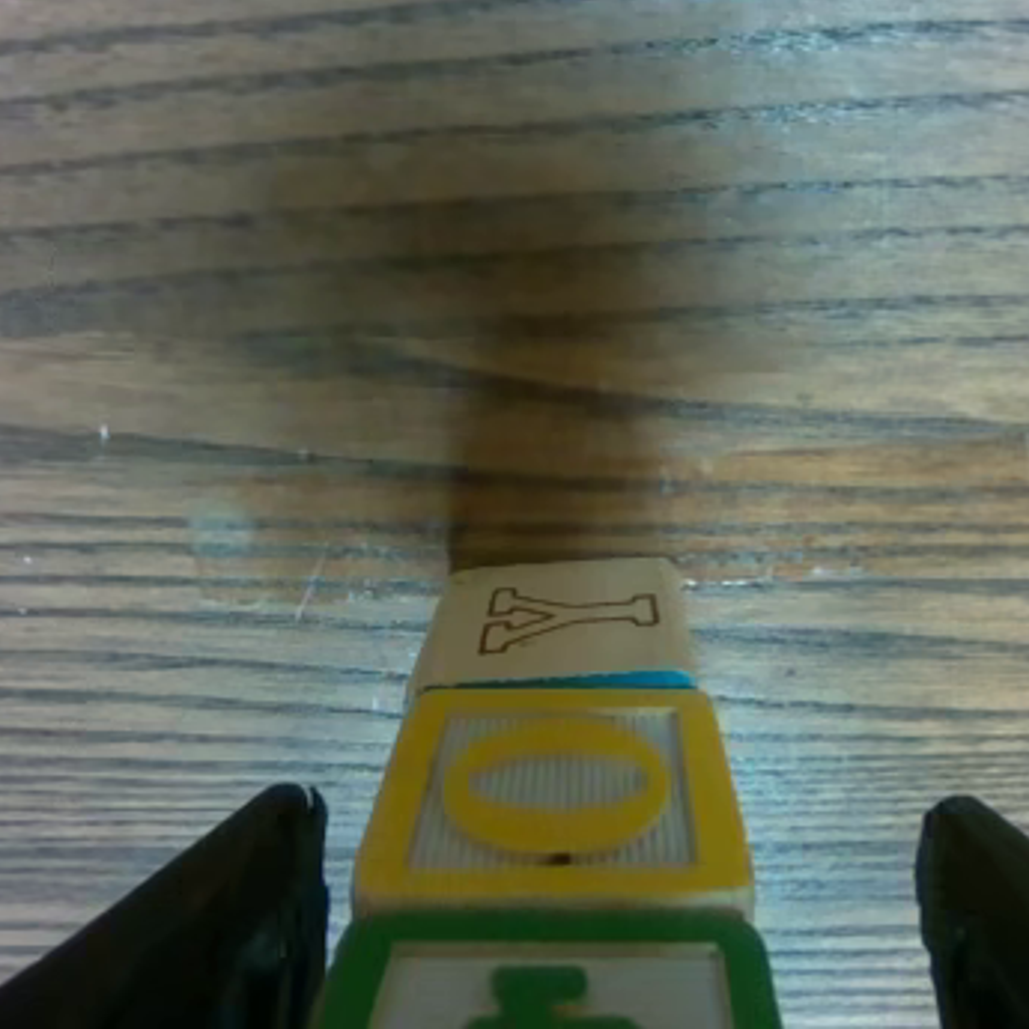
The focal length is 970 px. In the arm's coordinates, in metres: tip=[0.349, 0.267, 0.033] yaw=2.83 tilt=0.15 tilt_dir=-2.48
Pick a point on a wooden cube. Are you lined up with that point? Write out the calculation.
Wooden cube: pixel (556, 803)
Going straight down, the gripper lands at: (627, 659)
Error right in the picture ≈ -0.009 m
Error up in the picture ≈ 0.014 m (measured parallel to the ground, though from here the point appears below the landing spot)
Picture right, in the arm's axes = (cos(yaw), sin(yaw)) = (cos(2.83), sin(2.83)) = (-0.952, 0.307)
Picture up, in the arm's axes = (-sin(yaw), cos(yaw)) = (-0.307, -0.952)
Move = error right × picture right + error up × picture up = -0.009 × (-0.952, 0.307) + 0.014 × (-0.307, -0.952) = (0.004, -0.016) m
New position = tip + move = (0.349, 0.267) + (0.004, -0.016) = (0.353, 0.251) m
Distance to move = √(0.004² + (-0.016)²) = 0.016 m
Lined up (within 0.02 m)? 0.016 < 0.02, so yes
